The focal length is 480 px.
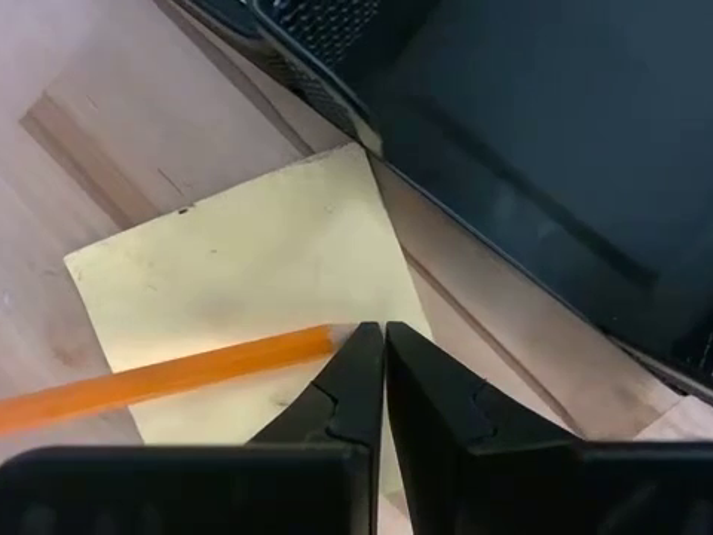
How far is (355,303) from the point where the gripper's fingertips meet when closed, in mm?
13

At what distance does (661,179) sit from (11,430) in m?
0.168

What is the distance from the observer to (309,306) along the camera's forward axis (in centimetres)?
11.1

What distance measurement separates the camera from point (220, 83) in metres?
0.109

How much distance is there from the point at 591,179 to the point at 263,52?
7.6 centimetres

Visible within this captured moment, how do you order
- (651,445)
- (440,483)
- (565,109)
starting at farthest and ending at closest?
(565,109), (440,483), (651,445)

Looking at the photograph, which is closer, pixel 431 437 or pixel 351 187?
pixel 431 437

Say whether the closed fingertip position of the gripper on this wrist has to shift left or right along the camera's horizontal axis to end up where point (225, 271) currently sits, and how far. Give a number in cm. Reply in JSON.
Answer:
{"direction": "left", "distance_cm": 3.9}

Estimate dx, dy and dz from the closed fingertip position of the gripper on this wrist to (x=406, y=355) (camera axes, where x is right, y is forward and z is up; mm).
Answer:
(1, -23, 2)

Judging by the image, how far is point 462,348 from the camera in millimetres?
112

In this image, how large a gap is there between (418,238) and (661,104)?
58 millimetres

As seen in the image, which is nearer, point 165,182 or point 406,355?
point 406,355

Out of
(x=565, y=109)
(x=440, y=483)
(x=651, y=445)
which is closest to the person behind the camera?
(x=651, y=445)

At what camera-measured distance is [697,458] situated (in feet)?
0.117

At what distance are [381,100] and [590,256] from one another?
5.7 cm

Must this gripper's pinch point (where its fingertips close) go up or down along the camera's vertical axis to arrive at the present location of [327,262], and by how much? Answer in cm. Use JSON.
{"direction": "up", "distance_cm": 1.9}

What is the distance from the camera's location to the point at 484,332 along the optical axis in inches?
4.37

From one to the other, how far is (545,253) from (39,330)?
12.4 cm

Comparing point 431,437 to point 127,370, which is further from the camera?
point 127,370

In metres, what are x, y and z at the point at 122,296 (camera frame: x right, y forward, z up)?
(-0.056, 0.115, -0.007)

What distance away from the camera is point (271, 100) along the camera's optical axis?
0.108 metres

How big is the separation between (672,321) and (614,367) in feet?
0.051

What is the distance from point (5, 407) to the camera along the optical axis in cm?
12.2

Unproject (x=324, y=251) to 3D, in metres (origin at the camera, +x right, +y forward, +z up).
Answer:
(-0.007, 0.110, 0.004)

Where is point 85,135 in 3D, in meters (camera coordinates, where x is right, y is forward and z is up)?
(-0.064, 0.113, 0.031)

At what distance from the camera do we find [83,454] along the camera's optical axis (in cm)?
3.5

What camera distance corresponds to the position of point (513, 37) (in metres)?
0.102
